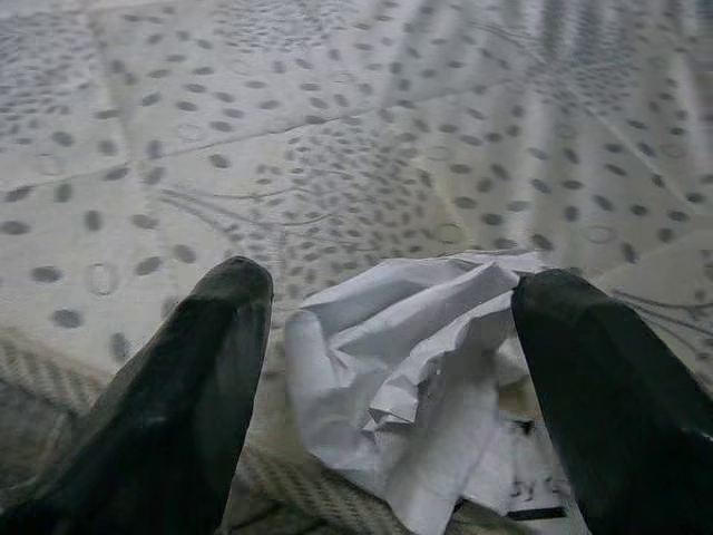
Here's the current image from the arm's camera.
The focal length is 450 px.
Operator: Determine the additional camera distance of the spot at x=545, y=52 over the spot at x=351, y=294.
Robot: 11.5 cm
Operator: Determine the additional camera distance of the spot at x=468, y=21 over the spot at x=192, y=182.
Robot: 8.0 cm
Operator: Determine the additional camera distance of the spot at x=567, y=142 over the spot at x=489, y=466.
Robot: 8.9 cm
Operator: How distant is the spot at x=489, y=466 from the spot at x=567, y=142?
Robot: 14.7 cm
